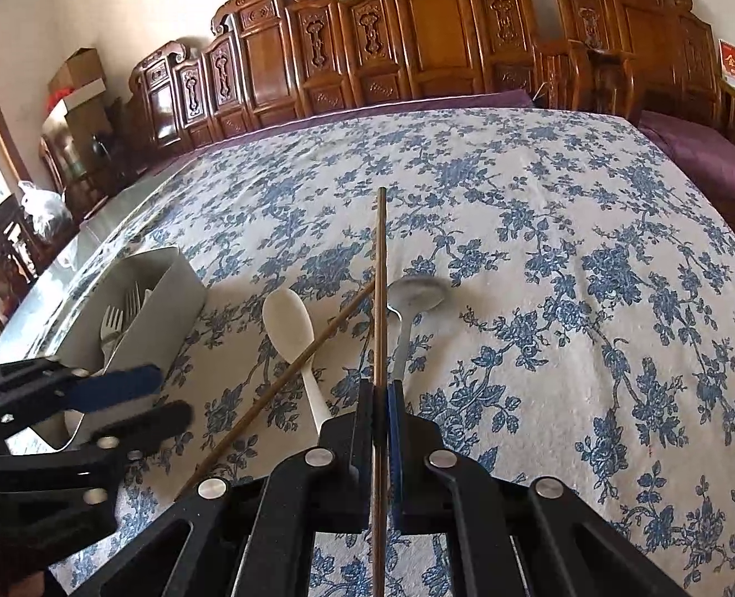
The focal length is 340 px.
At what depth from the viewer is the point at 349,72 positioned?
109.5 cm

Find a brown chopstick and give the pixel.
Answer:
[380,288]

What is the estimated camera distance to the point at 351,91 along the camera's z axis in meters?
1.13

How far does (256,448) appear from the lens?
18.2 cm

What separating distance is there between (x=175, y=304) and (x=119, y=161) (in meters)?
1.88

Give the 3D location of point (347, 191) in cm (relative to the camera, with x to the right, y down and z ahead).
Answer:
(-2.3, -12.4, 38.1)

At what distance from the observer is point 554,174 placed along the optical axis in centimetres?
32.2

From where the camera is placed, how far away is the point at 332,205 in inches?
14.16

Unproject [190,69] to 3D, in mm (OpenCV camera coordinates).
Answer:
(-876, -1126, 1230)

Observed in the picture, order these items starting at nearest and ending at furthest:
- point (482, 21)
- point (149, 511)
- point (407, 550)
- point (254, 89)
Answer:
1. point (407, 550)
2. point (149, 511)
3. point (482, 21)
4. point (254, 89)

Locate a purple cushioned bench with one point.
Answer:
[714,166]

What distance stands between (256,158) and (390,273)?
1.502ft

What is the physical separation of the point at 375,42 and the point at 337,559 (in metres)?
1.38

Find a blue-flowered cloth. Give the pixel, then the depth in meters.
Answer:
(576, 277), 0.215 meters

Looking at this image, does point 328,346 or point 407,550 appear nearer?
point 407,550

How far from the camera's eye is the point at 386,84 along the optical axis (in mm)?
1084

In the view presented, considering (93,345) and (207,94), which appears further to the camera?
(207,94)

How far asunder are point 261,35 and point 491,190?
1383 mm

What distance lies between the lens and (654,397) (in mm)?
139

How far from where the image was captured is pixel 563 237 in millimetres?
248
